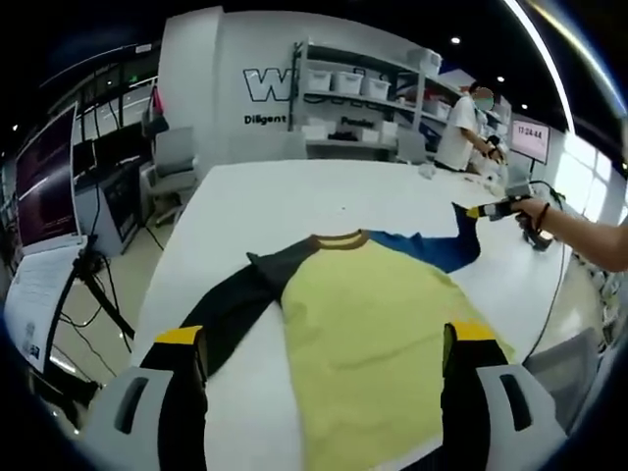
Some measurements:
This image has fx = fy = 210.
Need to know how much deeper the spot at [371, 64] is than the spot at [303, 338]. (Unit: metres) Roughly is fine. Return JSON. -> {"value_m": 1.7}
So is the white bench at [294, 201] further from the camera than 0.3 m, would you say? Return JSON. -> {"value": true}
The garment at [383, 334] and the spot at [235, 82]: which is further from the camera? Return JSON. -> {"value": "spot at [235, 82]"}
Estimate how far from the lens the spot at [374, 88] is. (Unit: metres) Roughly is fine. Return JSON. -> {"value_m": 1.9}
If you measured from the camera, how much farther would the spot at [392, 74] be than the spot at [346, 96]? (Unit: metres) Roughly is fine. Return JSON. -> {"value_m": 0.4}
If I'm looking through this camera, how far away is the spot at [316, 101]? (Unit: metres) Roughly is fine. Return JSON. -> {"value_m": 2.3}
